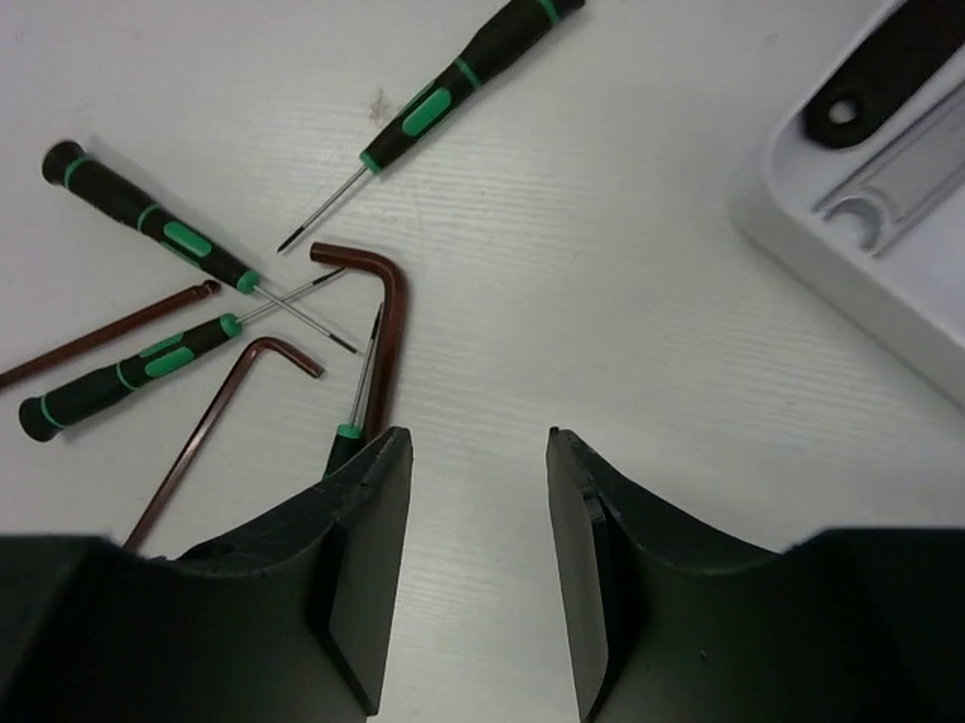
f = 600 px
To extend this photo's scene beyond the silver wrench seen at (905, 166), continuing away from the gripper, should I add canvas on the right or left edge?
Answer: right
Which side border of the image, left or right, has less space between it and the silver wrench seen at (905, 166)?
Answer: right
